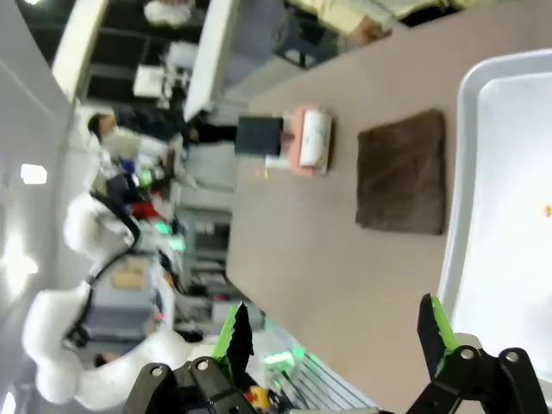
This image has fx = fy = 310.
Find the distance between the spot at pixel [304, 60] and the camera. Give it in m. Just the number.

1.95

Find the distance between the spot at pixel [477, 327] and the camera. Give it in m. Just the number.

0.29

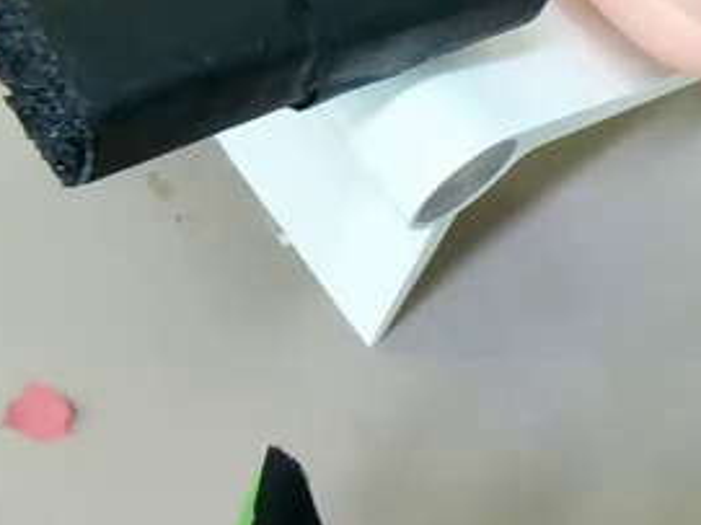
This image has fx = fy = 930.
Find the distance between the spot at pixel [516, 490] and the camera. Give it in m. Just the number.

0.24

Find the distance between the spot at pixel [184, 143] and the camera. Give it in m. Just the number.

0.12

